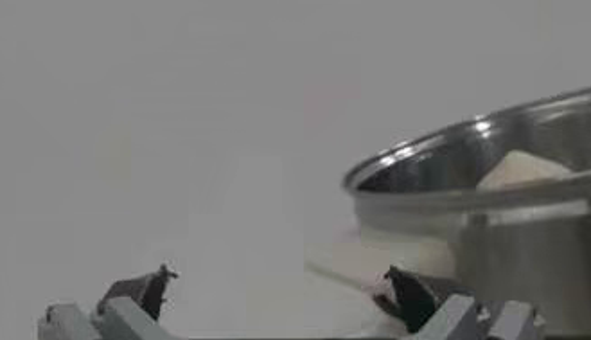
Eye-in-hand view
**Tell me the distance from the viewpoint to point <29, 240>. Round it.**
Around 57 cm

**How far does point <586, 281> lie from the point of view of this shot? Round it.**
Around 24 cm

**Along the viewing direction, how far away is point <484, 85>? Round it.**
Around 73 cm

